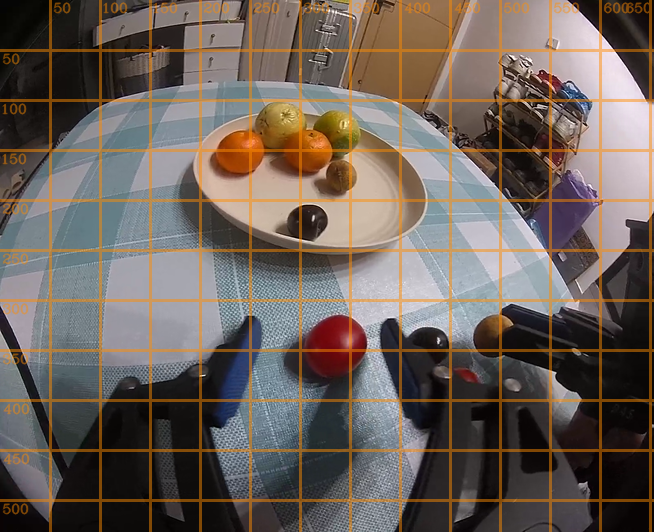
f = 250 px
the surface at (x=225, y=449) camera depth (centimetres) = 9
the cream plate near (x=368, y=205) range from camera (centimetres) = 21
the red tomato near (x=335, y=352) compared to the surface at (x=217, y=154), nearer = red tomato near (x=335, y=352)
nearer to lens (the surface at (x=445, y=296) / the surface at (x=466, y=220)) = surface at (x=445, y=296)
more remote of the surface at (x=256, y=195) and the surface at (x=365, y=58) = surface at (x=365, y=58)
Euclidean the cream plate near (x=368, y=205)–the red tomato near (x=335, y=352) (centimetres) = 14
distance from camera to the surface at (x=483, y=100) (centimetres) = 149
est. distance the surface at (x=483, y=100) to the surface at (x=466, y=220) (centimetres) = 217
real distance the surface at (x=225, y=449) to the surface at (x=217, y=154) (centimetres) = 20
